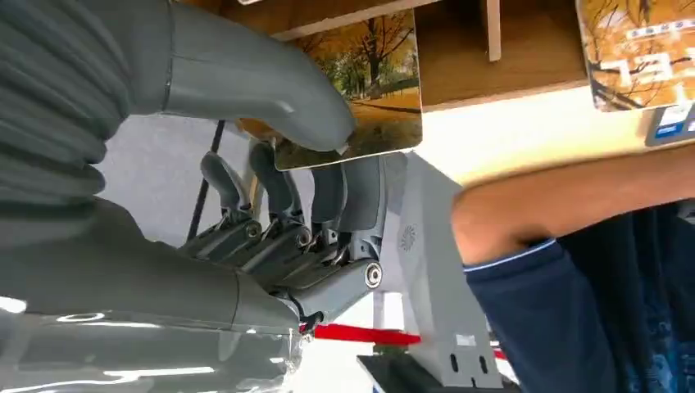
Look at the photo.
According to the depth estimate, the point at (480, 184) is 46 cm from the camera.
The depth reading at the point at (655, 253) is 45 cm.
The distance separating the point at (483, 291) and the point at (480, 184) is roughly 14 cm.
